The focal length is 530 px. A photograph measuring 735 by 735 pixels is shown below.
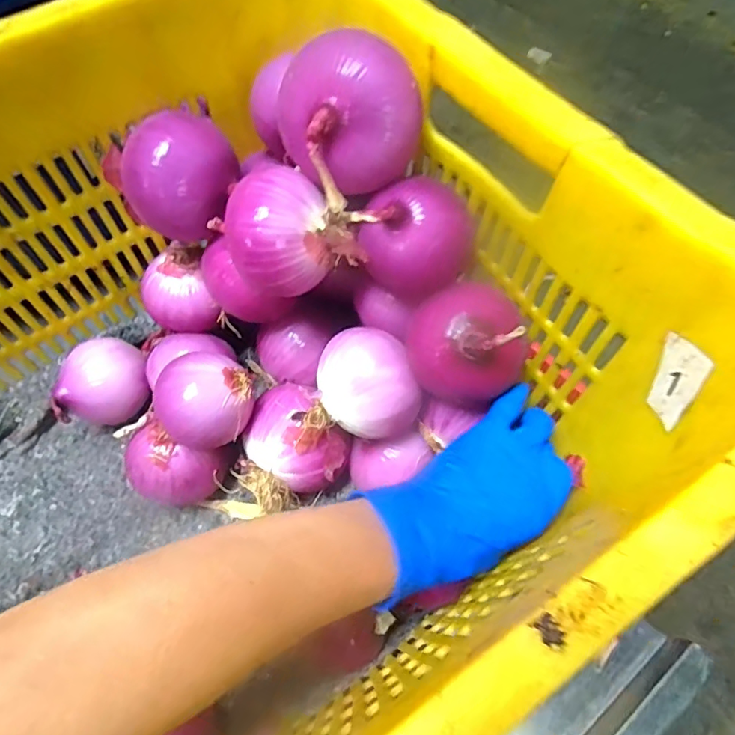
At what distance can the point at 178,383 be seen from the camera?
0.384 metres

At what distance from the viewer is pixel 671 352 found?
269mm

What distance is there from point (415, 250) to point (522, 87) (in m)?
0.105

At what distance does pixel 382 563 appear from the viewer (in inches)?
10.62

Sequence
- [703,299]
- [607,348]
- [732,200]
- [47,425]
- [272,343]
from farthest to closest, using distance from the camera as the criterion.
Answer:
[732,200]
[47,425]
[272,343]
[607,348]
[703,299]

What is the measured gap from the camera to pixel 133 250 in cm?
45.9

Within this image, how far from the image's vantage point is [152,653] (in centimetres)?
18.2

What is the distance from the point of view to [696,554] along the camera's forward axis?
16.6 centimetres

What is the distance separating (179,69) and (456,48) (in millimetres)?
201

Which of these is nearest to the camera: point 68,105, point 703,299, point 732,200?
point 703,299

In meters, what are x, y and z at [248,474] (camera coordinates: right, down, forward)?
(-0.093, 0.084, 0.418)

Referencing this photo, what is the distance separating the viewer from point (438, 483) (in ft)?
1.060

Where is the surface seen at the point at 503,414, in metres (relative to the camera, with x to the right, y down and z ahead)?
(0.090, 0.031, 0.355)

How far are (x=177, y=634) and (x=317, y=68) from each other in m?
0.296

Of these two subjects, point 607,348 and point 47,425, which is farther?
point 47,425

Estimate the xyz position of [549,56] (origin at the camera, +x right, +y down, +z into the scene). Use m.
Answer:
(0.811, -1.384, 2.378)

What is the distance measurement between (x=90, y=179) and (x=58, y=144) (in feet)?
0.114

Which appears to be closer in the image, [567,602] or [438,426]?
[567,602]

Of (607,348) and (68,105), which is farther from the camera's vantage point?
(68,105)

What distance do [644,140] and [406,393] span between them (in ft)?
7.358

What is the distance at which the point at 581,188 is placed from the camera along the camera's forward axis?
10.58 inches

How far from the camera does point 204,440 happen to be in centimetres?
38.5

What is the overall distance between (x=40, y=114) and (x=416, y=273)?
26.2 cm
